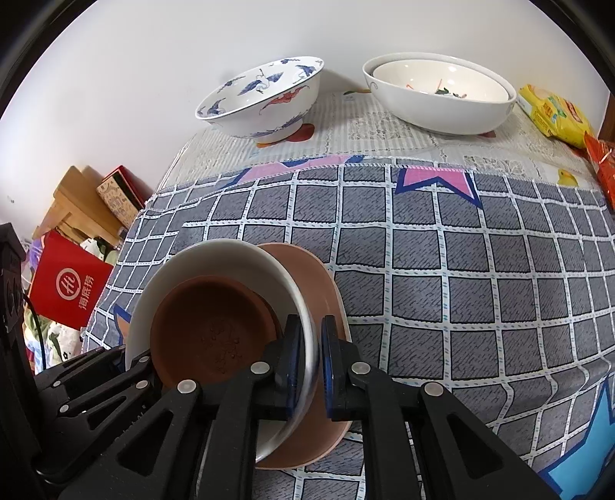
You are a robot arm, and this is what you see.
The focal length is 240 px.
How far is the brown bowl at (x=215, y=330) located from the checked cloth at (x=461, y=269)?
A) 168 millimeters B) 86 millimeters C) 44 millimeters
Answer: A
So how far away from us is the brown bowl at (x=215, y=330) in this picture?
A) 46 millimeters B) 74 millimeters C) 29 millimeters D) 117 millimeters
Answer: D
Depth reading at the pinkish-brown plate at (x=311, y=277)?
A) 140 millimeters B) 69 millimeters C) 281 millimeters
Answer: A
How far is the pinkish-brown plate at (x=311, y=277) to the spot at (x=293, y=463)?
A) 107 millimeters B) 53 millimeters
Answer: A
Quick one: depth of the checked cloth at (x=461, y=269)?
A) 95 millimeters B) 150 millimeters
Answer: B
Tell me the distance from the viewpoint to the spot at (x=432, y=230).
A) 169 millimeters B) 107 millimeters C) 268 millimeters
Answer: A
